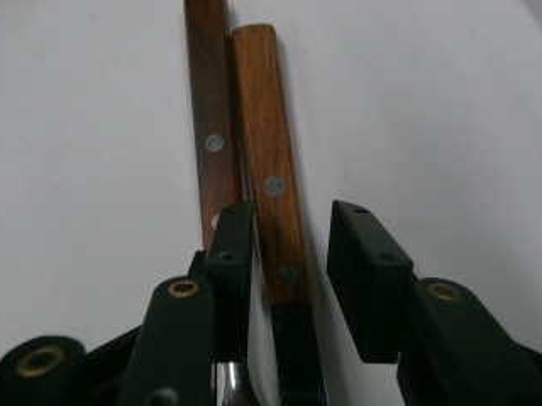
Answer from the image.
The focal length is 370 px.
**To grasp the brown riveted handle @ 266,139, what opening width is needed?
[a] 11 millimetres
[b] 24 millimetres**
[a]

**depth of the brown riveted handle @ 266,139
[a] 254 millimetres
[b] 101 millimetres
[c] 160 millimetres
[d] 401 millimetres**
[b]

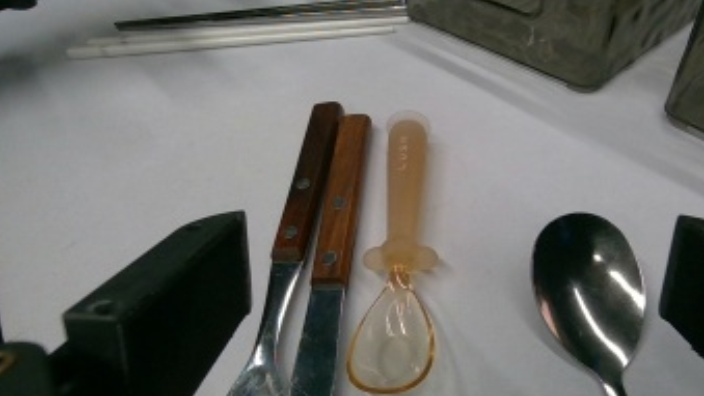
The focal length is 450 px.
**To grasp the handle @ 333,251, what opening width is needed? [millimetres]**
14 millimetres

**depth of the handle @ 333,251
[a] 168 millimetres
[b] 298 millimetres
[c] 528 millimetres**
[a]

